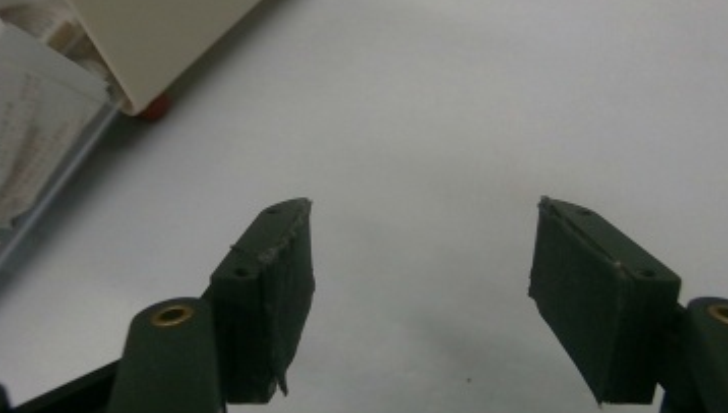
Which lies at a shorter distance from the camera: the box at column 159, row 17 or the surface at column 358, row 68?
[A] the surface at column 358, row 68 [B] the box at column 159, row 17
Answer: B
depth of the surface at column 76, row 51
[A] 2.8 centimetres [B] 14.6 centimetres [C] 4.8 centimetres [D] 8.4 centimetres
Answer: B
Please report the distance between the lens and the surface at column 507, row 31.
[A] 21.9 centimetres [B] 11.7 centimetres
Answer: A
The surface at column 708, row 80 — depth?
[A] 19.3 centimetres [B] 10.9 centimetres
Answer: A
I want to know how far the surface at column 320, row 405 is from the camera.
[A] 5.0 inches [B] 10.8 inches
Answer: A
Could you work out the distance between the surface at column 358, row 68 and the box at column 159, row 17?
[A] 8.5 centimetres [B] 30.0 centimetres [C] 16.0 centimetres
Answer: A
